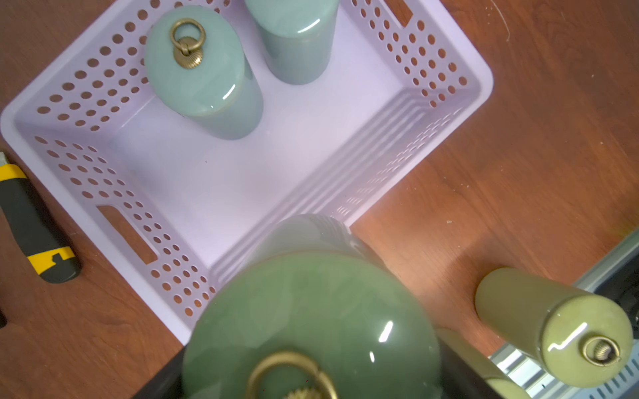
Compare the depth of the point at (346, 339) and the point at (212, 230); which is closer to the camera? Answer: the point at (346, 339)
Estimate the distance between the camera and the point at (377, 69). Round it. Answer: about 26 centimeters
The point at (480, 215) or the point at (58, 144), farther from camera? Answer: the point at (480, 215)
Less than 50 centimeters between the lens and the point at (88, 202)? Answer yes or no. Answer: yes
